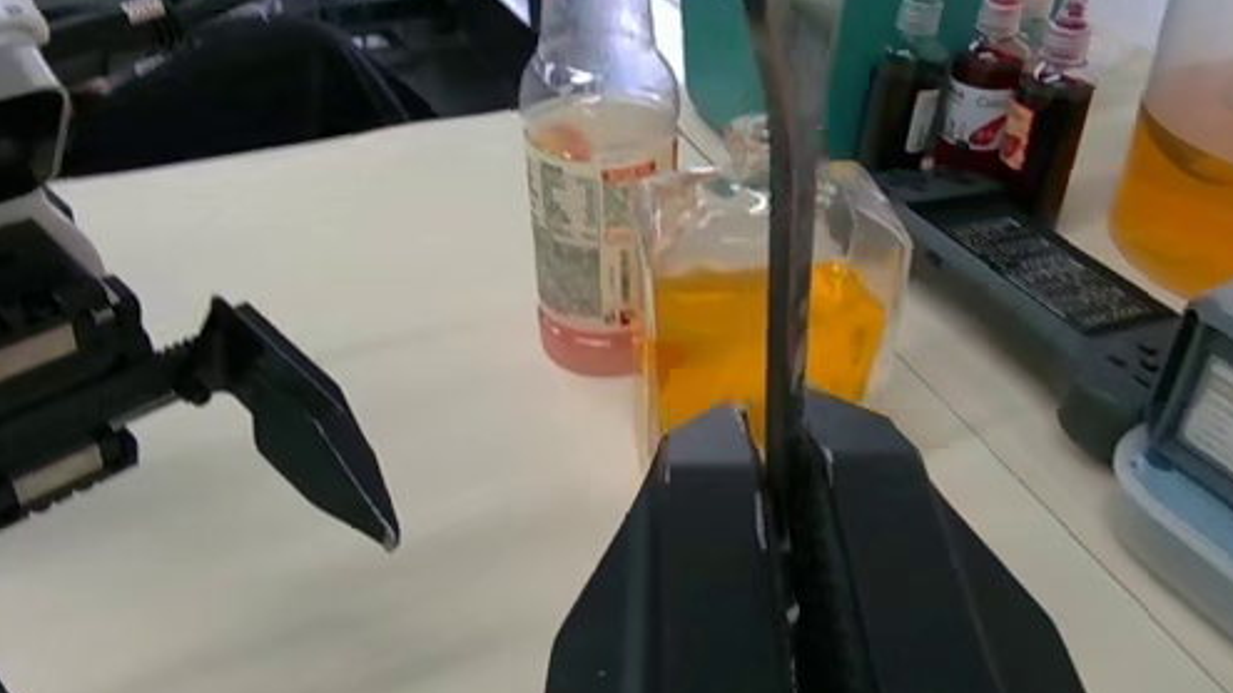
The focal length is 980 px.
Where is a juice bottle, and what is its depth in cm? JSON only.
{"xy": [601, 100], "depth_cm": 36.9}
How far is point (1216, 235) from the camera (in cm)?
46.1
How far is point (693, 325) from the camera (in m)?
0.332
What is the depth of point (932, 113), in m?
0.520
